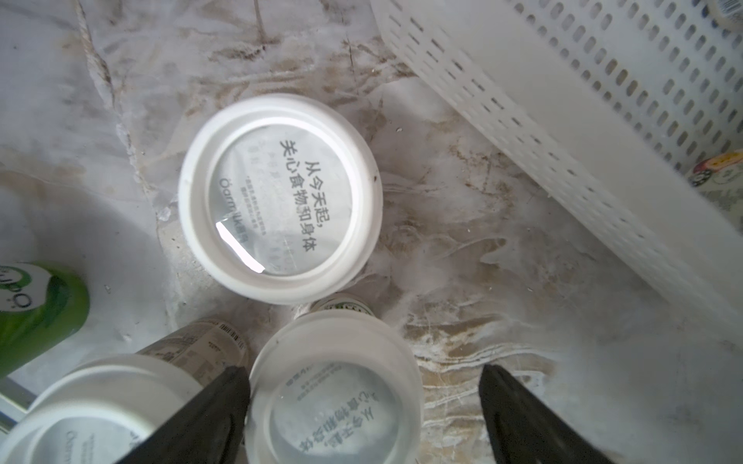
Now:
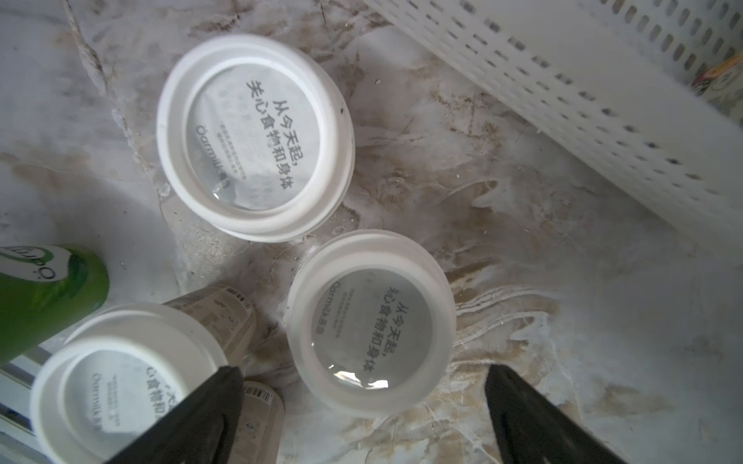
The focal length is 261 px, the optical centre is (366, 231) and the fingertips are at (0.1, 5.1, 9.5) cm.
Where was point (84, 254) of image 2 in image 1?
[66, 275]
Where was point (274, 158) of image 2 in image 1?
[299, 217]
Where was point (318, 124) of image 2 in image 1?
[352, 192]
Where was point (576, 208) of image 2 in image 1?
[578, 273]
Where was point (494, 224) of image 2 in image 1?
[499, 281]
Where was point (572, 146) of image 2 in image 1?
[583, 217]
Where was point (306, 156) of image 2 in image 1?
[333, 219]
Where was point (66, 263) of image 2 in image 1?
[45, 287]
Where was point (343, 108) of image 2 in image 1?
[376, 175]
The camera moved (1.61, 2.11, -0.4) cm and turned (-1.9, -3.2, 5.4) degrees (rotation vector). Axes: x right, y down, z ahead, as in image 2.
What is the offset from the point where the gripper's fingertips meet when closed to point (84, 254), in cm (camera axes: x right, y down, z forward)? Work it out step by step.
In image 1: (66, 275)
Lens distortion: small
Corrected for the turn = (66, 275) rotated by (1.9, 3.2, -5.4) degrees = (104, 289)
Parallax in y = 289 - 254 = 35 px
Pixels from centre = 289 - 231 = 58 px
Depth = (focal length × move down - pixels from centre × move ahead) / parallax = (261 × 2.11 - 58 × (-0.4)) / 35 = (550.71 - (-23.2)) / 35 = 573.91 / 35 = 16.4 cm
Right of the camera = (x - centre x) × depth / focal length = (84 - 366) × 16.4 / 261 = -17.7 cm
Down from the camera = (y - centre y) × depth / focal length = (254 - 231) × 16.4 / 261 = 1.4 cm
Offset = (right, down, depth) - fingertips = (-17.7, 1.4, 16.4) - (0.1, 5.1, 9.5) = (-17.8, -3.7, 6.9) cm
Would closing now pinch that exact spot? no
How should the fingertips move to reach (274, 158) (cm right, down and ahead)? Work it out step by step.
In image 1: (299, 217)
Lens distortion: small
Corrected for the turn = (299, 217) rotated by (1.9, 3.2, -5.4) degrees = (313, 214)
Parallax in y = 214 - 158 = 56 px
Pixels from centre = 214 - 231 = -17 px
Depth = (focal length × move down - pixels from centre × move ahead) / parallax = (261 × 2.11 - (-17) × (-0.4)) / 56 = (550.71 - 6.8) / 56 = 543.91 / 56 = 9.7 cm
Right of the camera ≈ -3.4 cm
Down from the camera ≈ -2.5 cm
Offset = (right, down, depth) - fingertips = (-3.4, -2.5, 9.7) - (0.1, 5.1, 9.5) = (-3.5, -7.6, 0.2) cm
Would closing now pinch that exact spot? no
